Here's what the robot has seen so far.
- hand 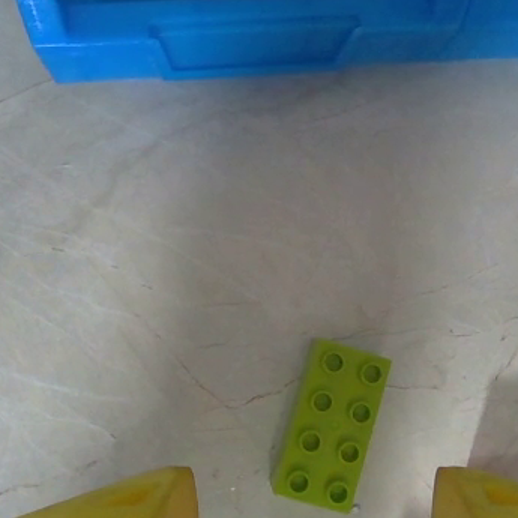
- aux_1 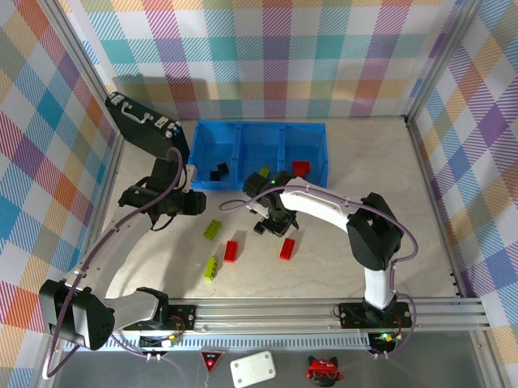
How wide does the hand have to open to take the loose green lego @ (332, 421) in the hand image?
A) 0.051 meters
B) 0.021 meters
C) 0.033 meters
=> C
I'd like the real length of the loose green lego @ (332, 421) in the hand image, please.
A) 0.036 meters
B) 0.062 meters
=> B
